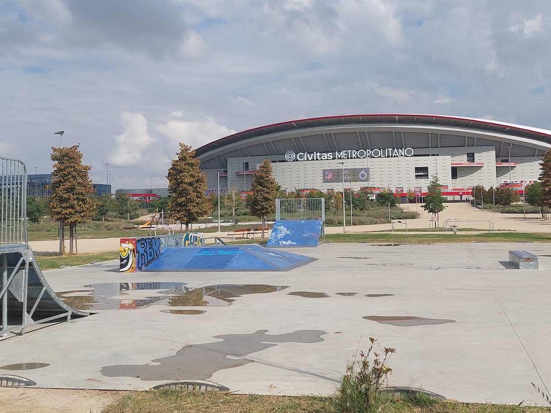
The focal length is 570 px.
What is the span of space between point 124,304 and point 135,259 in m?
7.28

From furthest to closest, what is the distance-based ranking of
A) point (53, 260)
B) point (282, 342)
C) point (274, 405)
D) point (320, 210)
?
point (320, 210), point (53, 260), point (282, 342), point (274, 405)

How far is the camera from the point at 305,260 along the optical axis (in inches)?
929

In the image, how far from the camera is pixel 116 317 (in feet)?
38.8

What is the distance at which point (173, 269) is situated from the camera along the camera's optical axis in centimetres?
2080

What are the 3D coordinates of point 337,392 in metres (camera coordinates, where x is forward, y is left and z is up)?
(6.28, -0.68, -2.00)

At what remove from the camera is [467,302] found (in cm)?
1244

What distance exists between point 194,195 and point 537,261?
23166mm

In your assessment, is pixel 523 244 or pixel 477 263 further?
pixel 523 244

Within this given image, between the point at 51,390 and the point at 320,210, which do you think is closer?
the point at 51,390

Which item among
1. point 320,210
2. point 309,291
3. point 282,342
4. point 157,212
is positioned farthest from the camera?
point 157,212

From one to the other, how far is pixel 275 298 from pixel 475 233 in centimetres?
3241

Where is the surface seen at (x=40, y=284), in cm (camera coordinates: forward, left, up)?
(1129, 450, -149)

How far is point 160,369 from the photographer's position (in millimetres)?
7828

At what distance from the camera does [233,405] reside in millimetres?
6159

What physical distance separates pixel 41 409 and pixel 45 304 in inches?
241

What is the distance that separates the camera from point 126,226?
227 ft

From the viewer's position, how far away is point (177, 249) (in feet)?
72.6

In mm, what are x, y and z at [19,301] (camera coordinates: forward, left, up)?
(10766, 4653, -1726)

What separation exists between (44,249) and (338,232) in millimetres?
23297

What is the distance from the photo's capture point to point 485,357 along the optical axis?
7.87 meters

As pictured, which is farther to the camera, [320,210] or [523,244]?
[320,210]

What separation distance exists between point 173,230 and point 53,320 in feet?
149
